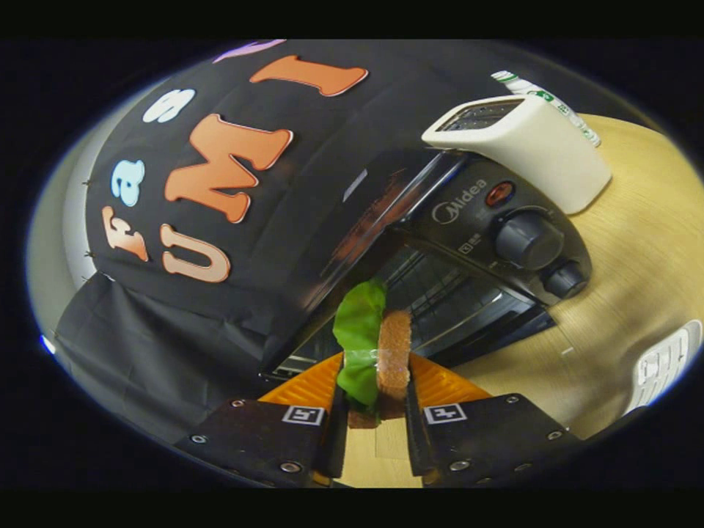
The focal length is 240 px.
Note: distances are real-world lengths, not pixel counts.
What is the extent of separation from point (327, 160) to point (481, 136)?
1.501 feet

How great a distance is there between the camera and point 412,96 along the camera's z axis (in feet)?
1.365

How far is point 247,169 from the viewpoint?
540 mm

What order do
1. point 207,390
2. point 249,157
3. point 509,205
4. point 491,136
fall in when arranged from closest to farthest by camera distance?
1. point 509,205
2. point 491,136
3. point 249,157
4. point 207,390

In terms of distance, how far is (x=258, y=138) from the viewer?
19.03 inches

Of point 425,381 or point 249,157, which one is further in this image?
point 249,157

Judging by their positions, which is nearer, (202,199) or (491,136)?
(491,136)

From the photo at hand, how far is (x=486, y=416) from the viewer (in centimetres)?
5.6

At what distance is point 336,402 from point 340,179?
583mm

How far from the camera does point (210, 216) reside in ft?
2.090

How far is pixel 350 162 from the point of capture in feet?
1.780

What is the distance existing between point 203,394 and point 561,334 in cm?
142.2

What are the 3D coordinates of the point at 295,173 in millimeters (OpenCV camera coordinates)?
(-149, -264, 561)

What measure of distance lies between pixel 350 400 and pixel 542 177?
0.246m

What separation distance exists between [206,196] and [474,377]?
762mm

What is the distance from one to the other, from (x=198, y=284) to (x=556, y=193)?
3.714 ft

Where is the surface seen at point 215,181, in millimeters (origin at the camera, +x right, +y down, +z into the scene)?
(-383, -264, 554)

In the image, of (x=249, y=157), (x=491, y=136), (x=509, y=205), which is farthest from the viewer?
(x=249, y=157)

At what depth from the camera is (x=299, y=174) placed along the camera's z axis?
0.563m

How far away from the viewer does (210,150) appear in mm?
486

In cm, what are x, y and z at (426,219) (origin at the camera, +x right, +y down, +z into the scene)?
(3.2, -2.2, 9.8)

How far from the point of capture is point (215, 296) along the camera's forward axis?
0.952 m
